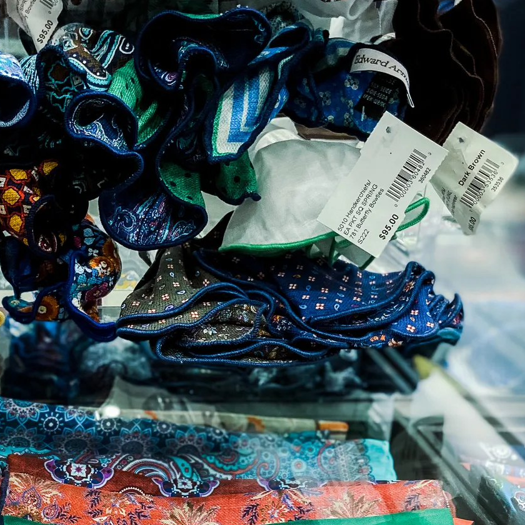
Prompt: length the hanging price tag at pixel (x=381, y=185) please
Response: About 47 mm

